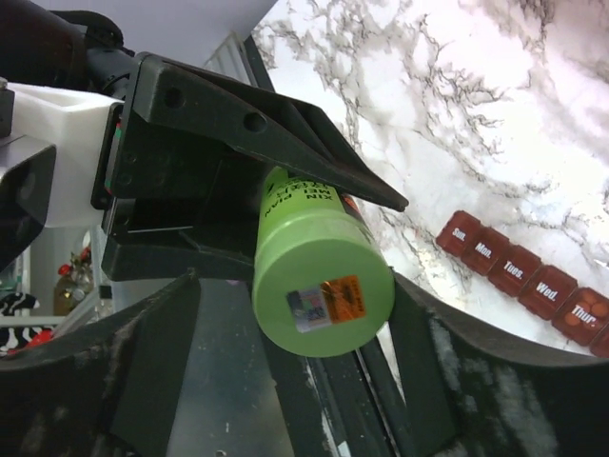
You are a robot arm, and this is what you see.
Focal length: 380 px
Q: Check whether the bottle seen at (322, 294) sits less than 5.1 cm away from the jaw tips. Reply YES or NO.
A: YES.
